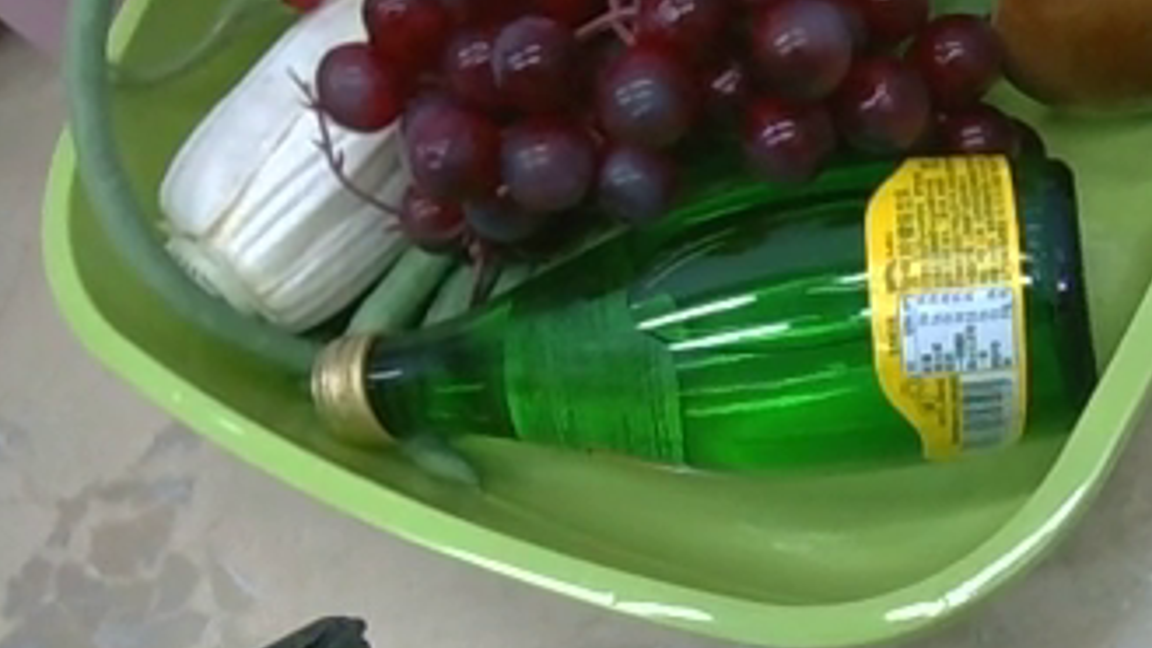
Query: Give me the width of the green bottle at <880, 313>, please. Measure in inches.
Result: 2.3 in
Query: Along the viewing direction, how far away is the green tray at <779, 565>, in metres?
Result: 0.335 m
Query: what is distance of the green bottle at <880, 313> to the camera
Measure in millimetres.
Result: 281 mm
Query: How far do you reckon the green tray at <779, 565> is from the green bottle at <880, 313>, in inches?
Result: 3.1 in
